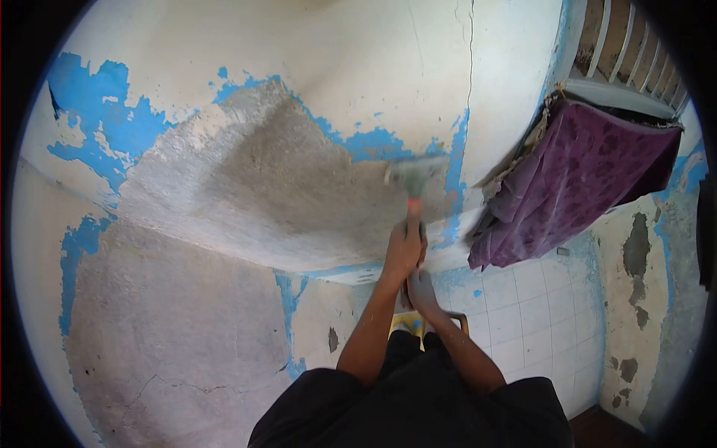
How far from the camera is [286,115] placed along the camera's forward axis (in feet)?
0.775

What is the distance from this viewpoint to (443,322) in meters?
0.405

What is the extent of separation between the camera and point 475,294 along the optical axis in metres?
1.680

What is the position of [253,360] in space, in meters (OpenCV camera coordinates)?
(-0.414, 0.479, 0.694)

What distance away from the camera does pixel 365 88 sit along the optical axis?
0.713 ft

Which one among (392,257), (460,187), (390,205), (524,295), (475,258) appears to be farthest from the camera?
(524,295)

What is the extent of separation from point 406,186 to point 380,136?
0.097m

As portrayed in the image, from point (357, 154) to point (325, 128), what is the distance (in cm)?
7.4

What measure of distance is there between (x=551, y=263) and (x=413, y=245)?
1.978 m

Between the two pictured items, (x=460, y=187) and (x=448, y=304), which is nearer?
(x=460, y=187)

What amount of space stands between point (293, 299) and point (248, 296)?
0.309m

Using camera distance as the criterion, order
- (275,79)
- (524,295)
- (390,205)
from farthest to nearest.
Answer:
(524,295), (390,205), (275,79)

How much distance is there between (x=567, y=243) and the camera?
4.977 ft

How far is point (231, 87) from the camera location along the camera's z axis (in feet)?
0.572

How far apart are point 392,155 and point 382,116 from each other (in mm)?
87

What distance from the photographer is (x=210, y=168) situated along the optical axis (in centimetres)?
29.1

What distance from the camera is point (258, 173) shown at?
0.334 meters

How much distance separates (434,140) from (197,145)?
0.339 meters

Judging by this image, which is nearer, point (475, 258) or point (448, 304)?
point (475, 258)

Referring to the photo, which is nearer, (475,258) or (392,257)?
(392,257)

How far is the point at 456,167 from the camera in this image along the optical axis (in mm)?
380

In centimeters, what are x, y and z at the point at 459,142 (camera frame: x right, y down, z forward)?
(14.7, -13.9, 31.3)

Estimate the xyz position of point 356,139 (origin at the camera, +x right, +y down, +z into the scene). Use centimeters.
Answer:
(-0.9, -12.7, 29.6)
